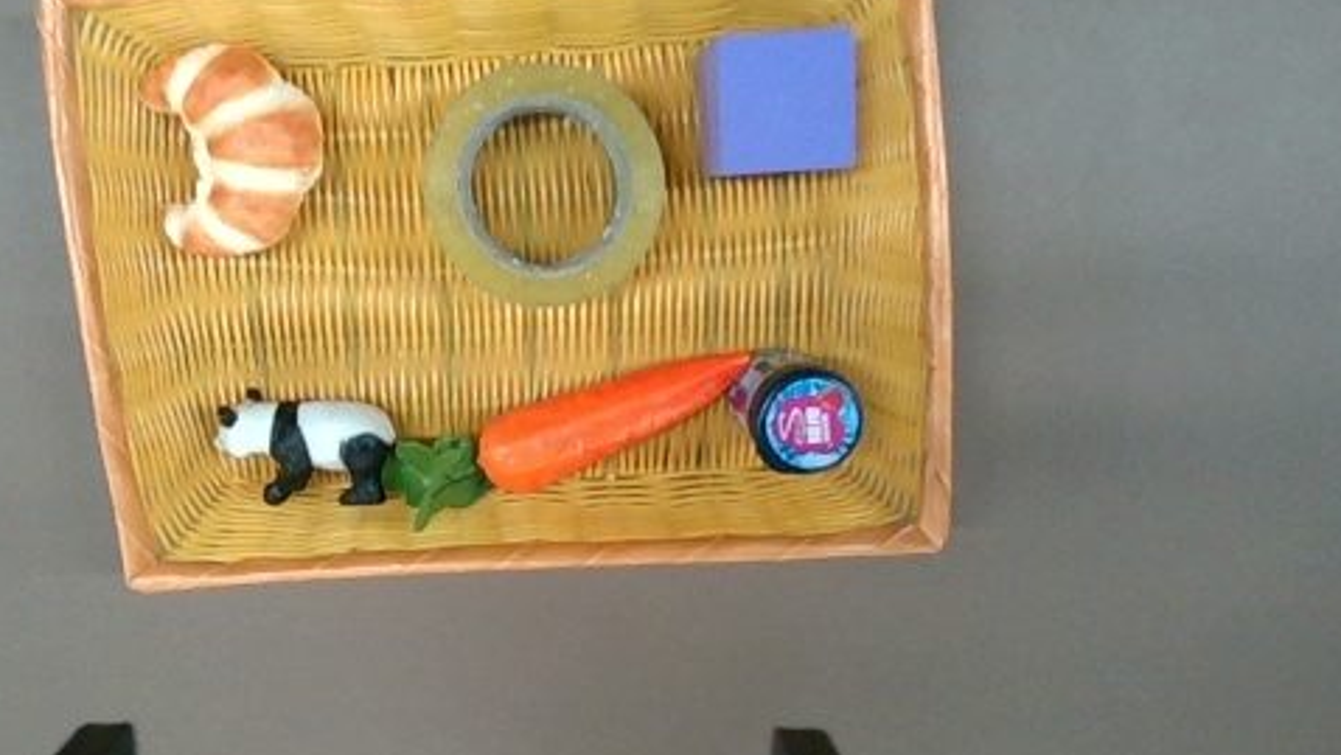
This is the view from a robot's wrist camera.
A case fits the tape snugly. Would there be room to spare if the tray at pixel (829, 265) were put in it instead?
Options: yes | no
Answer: no
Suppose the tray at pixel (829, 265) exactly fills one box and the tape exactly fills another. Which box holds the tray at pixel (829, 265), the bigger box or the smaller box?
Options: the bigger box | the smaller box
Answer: the bigger box
